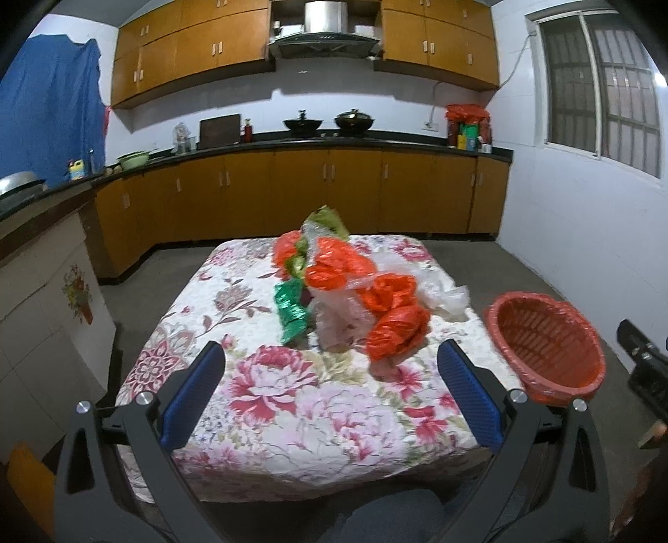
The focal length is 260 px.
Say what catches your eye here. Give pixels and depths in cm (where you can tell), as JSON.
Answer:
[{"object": "tiled counter", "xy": [38, 301]}, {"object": "dark counter", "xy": [334, 144], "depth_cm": 161.6}, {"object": "orange bag", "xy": [399, 333], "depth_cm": 31.0}, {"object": "green bag", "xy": [292, 311], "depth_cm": 36.5}, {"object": "floral-cloth table", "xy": [317, 409], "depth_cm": 25.7}]

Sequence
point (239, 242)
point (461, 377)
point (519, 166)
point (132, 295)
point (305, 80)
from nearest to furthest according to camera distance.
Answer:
point (461, 377), point (239, 242), point (132, 295), point (519, 166), point (305, 80)

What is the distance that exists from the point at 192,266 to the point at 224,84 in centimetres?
169.5

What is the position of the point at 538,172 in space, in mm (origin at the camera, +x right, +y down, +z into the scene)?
(1558, -758, 1359)

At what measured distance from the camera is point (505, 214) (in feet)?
6.074

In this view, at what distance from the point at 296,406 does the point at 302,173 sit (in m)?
1.679

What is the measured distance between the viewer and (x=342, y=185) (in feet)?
5.757

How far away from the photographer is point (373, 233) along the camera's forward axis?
1947 mm

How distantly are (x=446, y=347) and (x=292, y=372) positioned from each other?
0.795ft

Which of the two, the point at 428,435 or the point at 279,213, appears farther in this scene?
the point at 279,213

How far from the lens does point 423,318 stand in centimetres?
33.4

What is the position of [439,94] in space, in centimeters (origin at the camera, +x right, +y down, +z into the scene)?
(102.7, -170.8, 186.8)

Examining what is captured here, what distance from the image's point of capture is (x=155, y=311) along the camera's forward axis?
118.5 cm

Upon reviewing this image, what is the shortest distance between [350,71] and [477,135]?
4.222 ft

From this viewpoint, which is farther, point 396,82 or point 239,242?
point 396,82

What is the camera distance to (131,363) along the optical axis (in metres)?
0.848

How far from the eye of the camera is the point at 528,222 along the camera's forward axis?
1.562 meters

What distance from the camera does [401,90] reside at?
1866mm
